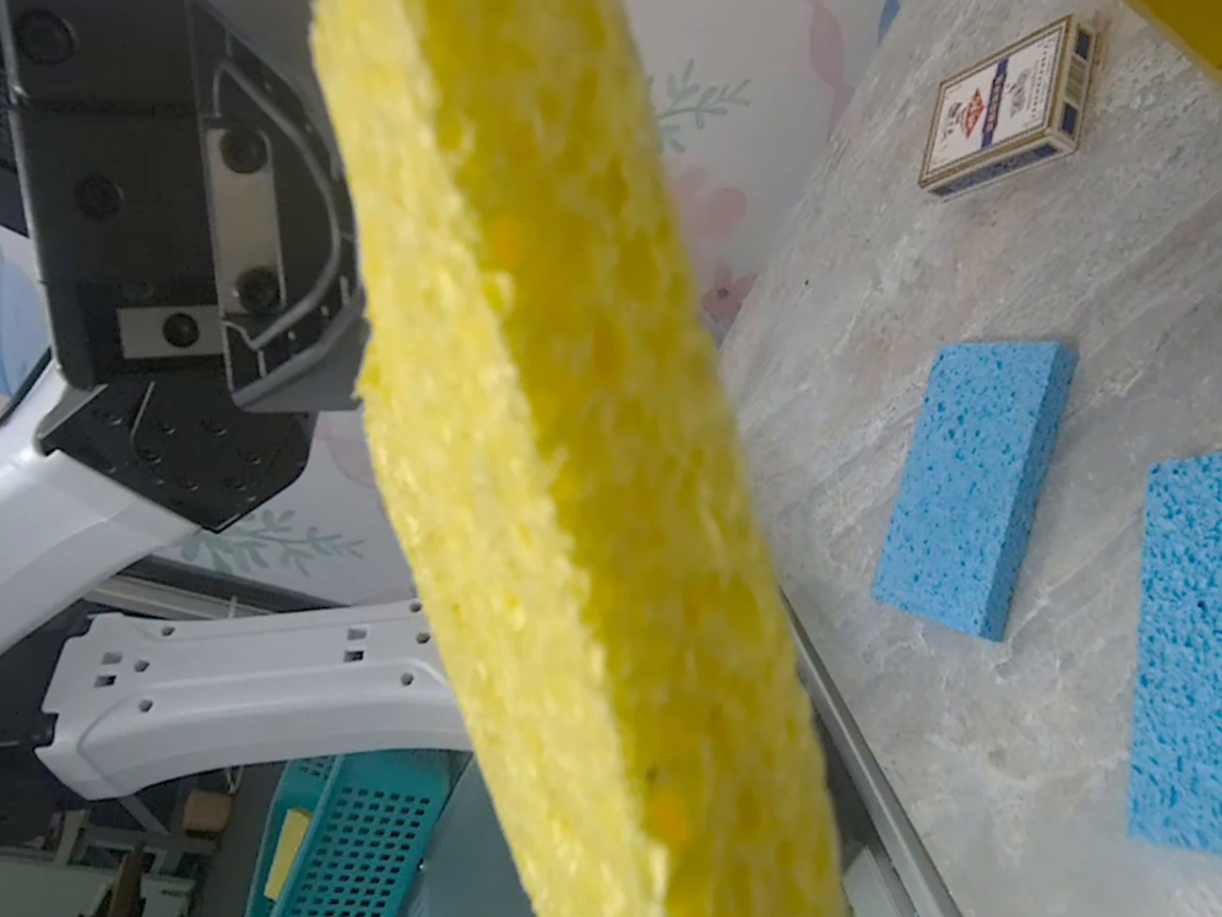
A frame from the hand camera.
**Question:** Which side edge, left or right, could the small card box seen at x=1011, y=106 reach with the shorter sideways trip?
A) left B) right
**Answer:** B

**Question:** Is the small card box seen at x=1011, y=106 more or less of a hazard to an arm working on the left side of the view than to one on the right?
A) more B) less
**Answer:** B

